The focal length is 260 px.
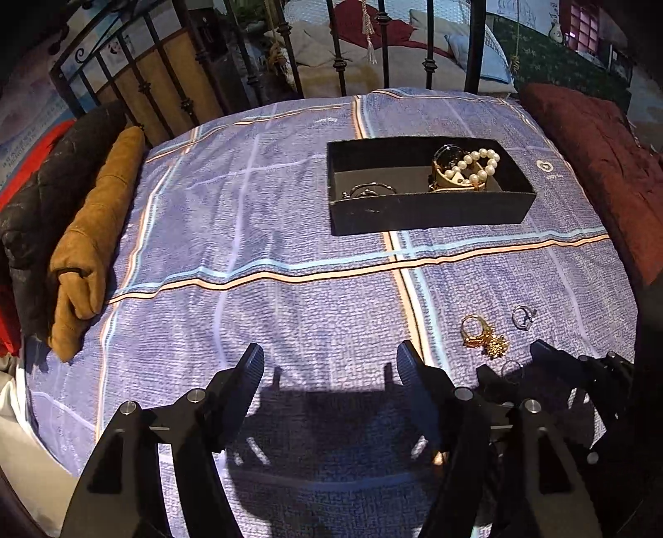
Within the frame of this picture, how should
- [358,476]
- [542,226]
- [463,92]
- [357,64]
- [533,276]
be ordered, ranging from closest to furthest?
[358,476] < [533,276] < [542,226] < [463,92] < [357,64]

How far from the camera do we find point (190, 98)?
51.3 cm

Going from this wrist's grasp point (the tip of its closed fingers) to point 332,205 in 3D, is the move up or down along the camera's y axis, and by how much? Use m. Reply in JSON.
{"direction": "up", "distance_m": 0.091}

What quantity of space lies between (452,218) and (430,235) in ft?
0.084

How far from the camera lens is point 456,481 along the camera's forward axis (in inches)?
1.62

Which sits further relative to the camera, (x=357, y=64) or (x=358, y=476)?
(x=357, y=64)

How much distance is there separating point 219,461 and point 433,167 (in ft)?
1.024

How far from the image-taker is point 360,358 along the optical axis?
0.533ft

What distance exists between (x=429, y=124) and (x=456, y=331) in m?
0.294

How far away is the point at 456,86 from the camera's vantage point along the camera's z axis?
769 mm

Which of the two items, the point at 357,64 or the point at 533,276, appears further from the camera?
the point at 357,64

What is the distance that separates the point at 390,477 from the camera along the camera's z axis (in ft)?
0.380

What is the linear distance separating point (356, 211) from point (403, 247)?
5.0 centimetres

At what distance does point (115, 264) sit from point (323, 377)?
306 millimetres

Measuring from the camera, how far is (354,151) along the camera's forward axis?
0.243m

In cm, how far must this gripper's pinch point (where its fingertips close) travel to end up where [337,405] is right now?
4.9

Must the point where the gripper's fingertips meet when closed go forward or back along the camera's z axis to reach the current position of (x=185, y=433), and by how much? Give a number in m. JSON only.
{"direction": "back", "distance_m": 0.077}

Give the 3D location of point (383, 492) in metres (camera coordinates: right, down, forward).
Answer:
(0.032, 0.128, 0.110)

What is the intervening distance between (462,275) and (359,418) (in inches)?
5.29

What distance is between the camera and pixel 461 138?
0.217 metres

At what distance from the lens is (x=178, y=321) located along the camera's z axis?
0.619 feet

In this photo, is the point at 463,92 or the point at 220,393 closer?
the point at 220,393

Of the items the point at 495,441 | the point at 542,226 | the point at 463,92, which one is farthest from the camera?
the point at 463,92

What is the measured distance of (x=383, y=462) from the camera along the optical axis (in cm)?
12.3

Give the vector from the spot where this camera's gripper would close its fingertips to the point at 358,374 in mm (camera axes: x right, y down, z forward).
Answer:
(18, 27, 27)

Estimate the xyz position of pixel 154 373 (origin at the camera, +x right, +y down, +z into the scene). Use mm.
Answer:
(-150, 81, 167)

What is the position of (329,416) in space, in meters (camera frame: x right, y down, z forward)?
(-0.001, 0.086, 0.144)
